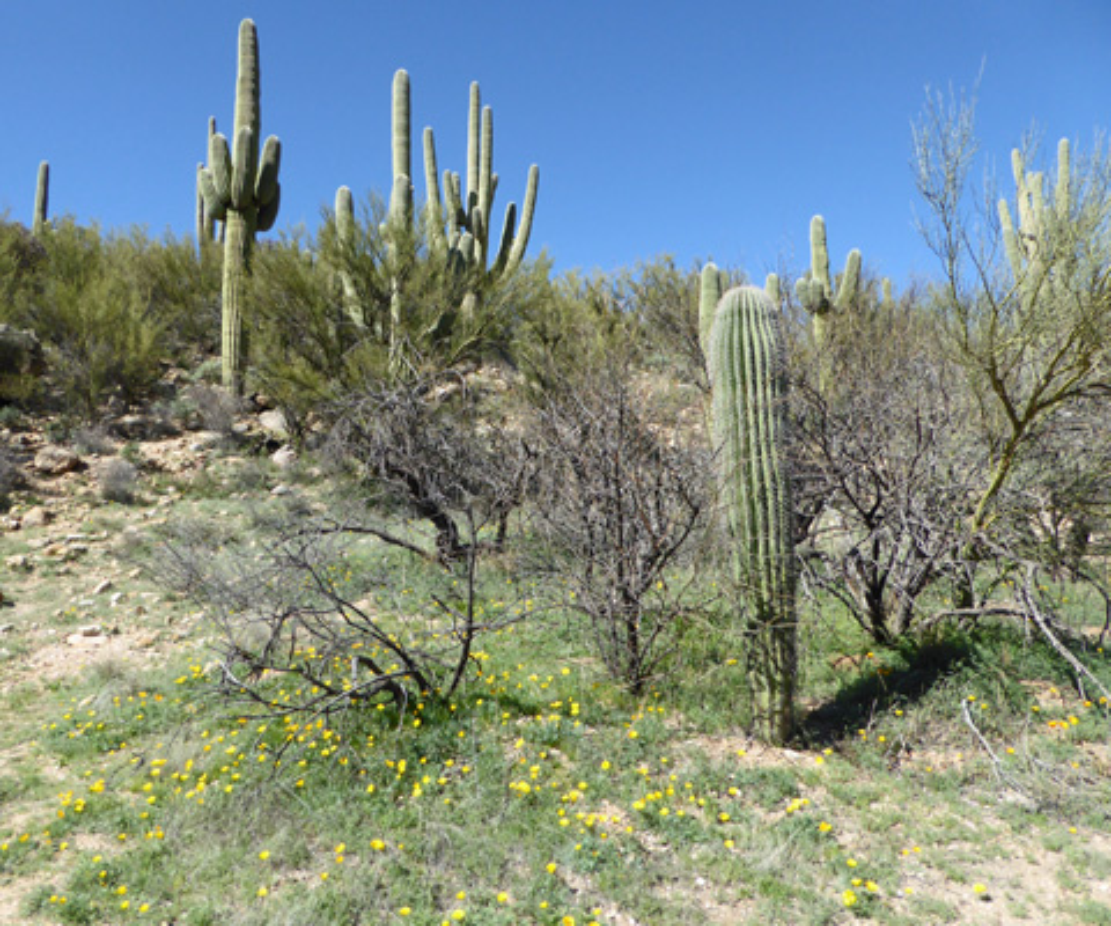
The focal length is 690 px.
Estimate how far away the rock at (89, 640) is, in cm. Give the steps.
Edge pixels: (66, 640), (107, 640)
Real span ≈ 36.1 cm
Span in pixels = 107 − 66 = 41 px
Depth = focal length × real span ÷ span in pixels = 690 × 36.1 ÷ 41 = 607.5 cm
